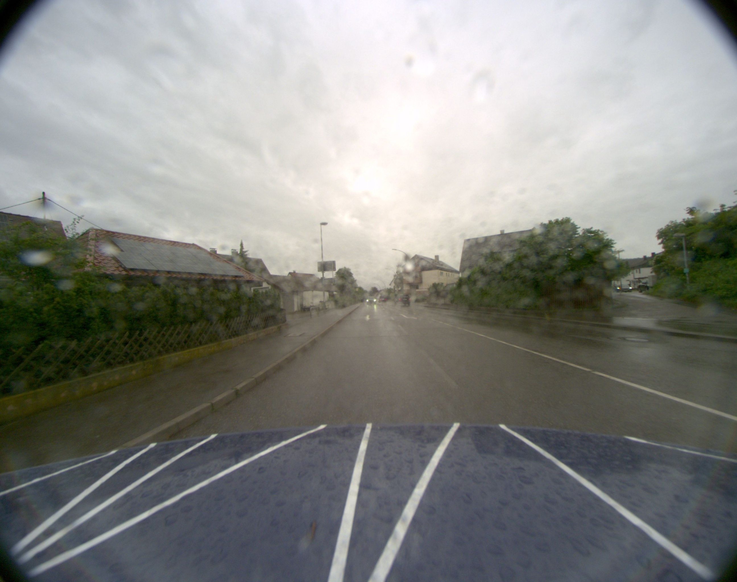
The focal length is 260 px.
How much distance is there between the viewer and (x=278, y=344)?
27.5 ft

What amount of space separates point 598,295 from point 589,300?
1.77 feet

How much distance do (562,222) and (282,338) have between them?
16.4 metres

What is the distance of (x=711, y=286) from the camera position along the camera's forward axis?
1290 centimetres

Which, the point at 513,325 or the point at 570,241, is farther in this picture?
the point at 513,325

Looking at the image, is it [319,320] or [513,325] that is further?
[513,325]

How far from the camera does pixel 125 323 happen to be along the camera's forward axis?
4.99 metres

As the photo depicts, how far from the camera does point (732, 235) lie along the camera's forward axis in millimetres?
15018

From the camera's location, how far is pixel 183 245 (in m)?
15.7

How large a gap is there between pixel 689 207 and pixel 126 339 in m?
34.3

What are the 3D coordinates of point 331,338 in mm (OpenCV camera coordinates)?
(-1486, 1734, 10026)

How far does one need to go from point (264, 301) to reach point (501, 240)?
106ft

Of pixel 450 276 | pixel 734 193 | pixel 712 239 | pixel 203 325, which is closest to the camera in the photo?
pixel 203 325

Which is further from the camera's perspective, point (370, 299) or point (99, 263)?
point (370, 299)

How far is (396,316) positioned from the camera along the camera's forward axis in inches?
759

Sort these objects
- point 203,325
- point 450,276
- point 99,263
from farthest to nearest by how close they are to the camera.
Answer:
1. point 450,276
2. point 99,263
3. point 203,325

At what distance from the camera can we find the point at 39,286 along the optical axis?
19.3 ft

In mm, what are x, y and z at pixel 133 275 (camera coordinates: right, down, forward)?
(-9407, -745, 10312)

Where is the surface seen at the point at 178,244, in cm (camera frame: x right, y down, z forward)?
(-1140, -291, 1540)

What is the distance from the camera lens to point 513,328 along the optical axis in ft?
58.8

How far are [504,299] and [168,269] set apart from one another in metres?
20.1

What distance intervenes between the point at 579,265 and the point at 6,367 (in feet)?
63.8

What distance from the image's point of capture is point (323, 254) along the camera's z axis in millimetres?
22458
